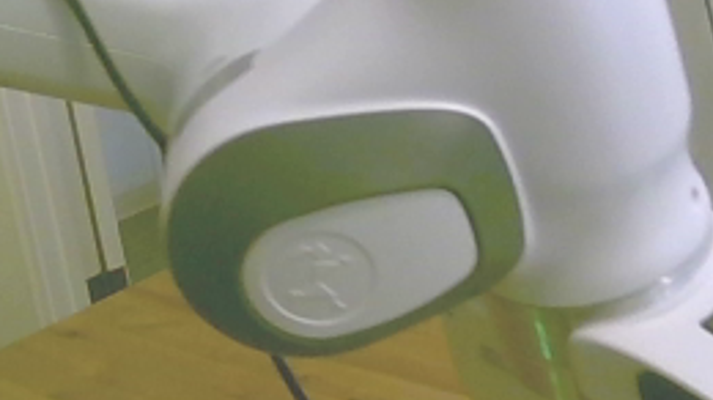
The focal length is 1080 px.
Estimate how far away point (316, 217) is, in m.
0.307
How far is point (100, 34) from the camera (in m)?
0.406
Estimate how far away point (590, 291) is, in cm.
34.5
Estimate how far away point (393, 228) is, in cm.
30.9
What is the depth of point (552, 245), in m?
0.340
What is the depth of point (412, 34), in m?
0.309
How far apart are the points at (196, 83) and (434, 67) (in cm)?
8.9
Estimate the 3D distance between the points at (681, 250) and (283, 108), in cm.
13.8
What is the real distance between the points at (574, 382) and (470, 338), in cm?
10.1
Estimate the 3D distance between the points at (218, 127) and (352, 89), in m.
0.041
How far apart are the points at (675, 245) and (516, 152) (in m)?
0.067
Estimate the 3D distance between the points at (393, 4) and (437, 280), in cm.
8.3
